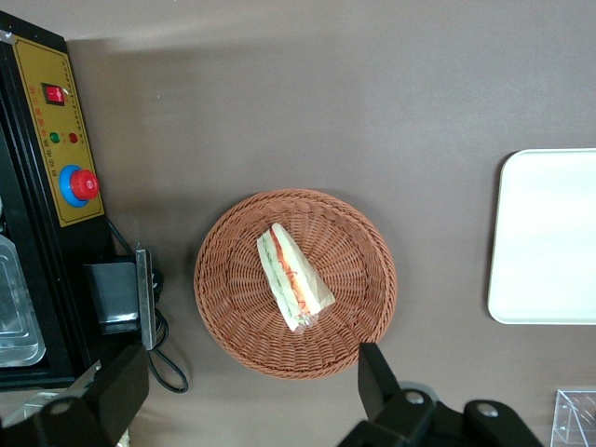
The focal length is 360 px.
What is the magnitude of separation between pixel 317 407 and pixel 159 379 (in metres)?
0.280

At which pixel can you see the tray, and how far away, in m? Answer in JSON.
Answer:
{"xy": [548, 237], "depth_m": 0.531}

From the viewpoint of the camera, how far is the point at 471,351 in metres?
0.584

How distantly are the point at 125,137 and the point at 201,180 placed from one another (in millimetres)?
131

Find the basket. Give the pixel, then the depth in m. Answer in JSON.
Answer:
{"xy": [234, 298], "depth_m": 0.574}

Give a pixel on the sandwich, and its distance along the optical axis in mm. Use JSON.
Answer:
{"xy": [293, 277], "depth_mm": 469}

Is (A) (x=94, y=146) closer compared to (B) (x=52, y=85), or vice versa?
(B) (x=52, y=85)

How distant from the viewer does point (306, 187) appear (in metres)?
0.541

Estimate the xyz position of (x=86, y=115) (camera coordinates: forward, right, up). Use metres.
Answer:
(0.538, -0.321, 0.170)

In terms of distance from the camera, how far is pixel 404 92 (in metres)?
0.502

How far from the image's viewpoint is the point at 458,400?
60.7 cm

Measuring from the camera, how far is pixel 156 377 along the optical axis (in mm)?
630

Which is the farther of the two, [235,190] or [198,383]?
[198,383]

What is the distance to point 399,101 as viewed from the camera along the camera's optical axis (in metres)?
0.505

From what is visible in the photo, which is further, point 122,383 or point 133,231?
point 133,231

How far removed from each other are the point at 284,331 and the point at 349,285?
13.2 cm

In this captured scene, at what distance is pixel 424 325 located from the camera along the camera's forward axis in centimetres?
57.9

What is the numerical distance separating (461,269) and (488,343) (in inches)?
5.36

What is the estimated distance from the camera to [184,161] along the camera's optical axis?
1.787ft

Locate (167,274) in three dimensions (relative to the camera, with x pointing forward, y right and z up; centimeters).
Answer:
(58.9, -21.8, -7.5)
